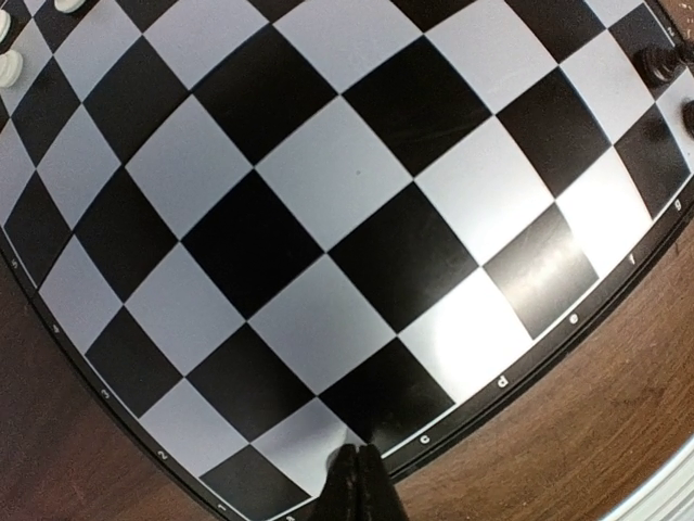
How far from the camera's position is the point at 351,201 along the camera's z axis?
0.098m

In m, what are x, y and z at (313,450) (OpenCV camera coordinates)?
(-0.014, 0.060, 0.112)

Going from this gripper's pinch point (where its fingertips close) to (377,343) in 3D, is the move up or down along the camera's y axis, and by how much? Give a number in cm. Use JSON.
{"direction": "up", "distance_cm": 3.2}

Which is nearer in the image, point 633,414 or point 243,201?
point 243,201

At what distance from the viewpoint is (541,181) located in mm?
97

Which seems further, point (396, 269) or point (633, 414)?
point (633, 414)

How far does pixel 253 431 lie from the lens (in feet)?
0.364

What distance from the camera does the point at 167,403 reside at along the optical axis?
0.110 meters

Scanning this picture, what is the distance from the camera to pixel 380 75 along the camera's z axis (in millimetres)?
93

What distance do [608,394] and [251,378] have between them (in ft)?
0.480

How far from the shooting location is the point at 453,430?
0.363ft

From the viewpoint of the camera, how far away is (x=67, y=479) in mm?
138

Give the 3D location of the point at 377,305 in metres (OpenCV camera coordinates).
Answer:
(0.006, 0.010, 0.103)

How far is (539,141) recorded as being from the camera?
0.095 metres

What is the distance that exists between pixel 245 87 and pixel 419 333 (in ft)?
0.288

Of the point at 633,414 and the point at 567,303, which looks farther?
the point at 633,414

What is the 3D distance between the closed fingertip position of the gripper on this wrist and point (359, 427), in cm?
1.7

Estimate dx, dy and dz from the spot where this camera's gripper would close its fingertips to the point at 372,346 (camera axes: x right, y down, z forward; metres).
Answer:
(0.004, -0.031, 0.012)

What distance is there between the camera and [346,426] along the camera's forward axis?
11.0cm

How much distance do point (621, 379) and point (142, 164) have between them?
202 mm

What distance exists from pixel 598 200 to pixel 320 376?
10.4 cm

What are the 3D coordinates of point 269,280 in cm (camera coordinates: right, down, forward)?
(-2.5, 0.3, 10.2)

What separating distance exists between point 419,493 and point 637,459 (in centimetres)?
12.1

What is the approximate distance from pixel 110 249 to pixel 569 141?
0.150m

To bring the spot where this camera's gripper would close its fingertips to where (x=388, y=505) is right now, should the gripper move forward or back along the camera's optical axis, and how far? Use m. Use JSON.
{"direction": "back", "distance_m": 0.029}
